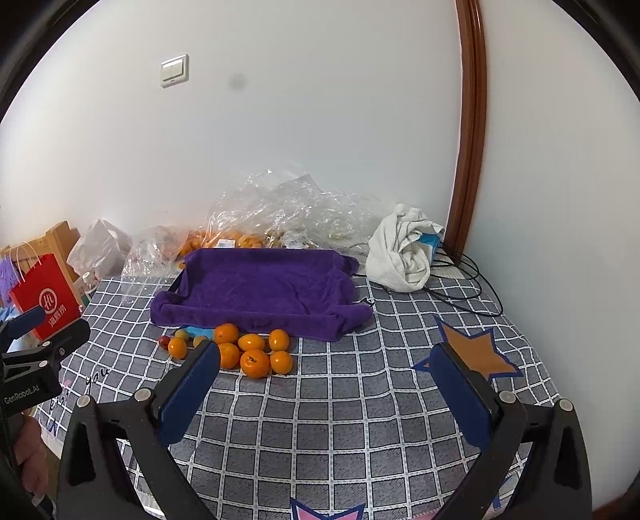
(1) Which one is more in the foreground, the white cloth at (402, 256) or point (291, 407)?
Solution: Point (291, 407).
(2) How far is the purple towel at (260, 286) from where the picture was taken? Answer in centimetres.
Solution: 48.2 cm.
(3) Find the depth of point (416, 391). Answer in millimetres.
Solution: 292 mm.
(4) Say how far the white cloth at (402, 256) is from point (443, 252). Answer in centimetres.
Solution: 22.3 cm.
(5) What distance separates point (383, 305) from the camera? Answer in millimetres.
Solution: 442 mm.
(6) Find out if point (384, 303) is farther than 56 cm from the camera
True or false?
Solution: False.
